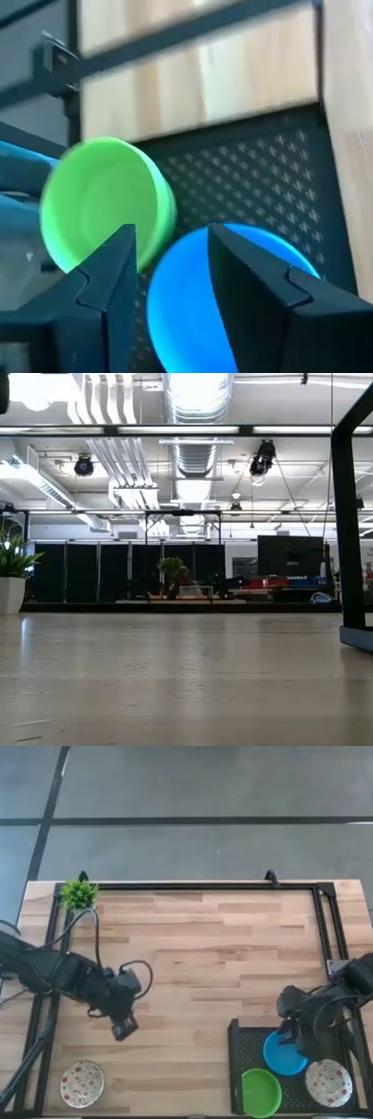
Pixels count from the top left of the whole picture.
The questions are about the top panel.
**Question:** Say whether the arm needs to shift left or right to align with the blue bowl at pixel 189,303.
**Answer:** I'd say right.

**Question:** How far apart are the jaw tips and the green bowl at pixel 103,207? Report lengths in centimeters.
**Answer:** Around 22.8 cm, I'd say.

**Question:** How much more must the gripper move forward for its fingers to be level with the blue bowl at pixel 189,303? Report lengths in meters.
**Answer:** I'd say 0.121 m.

